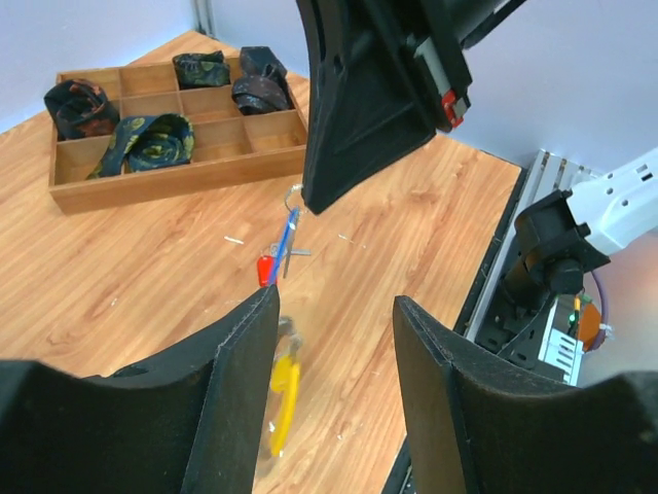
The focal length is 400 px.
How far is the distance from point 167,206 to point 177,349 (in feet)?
1.651

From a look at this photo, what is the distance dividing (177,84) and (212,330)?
2.096 feet

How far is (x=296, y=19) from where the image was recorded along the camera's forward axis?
2.461 feet

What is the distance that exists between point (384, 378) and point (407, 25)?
1.156 feet

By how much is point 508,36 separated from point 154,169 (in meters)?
0.549

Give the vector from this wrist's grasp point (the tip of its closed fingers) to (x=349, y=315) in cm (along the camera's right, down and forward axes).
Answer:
(1.7, 5.8, 32.7)

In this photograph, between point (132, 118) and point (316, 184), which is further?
point (132, 118)

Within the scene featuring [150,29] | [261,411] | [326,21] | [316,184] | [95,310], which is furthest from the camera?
[150,29]

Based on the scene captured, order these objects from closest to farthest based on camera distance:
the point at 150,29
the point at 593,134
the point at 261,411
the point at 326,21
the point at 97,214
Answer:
the point at 261,411
the point at 326,21
the point at 97,214
the point at 593,134
the point at 150,29

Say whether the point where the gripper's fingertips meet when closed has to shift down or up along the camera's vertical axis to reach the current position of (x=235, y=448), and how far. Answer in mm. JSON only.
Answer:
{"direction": "down", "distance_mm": 28}

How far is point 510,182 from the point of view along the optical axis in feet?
2.103

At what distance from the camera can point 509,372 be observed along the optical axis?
0.254ft

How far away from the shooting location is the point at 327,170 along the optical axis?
0.711 ft

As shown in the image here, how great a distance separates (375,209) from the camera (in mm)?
579

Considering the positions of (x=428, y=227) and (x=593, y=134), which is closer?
(x=428, y=227)

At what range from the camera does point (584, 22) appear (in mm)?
548

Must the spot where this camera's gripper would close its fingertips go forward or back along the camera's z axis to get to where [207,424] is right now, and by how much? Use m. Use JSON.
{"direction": "back", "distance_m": 0.077}

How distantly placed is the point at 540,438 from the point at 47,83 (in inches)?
32.21

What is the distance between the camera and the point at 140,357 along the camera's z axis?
425 mm

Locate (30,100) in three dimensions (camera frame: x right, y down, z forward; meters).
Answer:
(-0.481, -0.237, 0.625)

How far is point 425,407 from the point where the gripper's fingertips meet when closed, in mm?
63

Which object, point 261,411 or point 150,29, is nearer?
point 261,411

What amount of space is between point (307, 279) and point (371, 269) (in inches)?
3.28

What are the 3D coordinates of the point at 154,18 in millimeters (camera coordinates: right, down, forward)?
(-344, -442, 755)

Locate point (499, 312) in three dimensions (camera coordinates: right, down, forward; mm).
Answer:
(201, 75, 490)

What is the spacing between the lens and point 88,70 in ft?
2.059

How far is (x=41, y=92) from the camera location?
635 mm
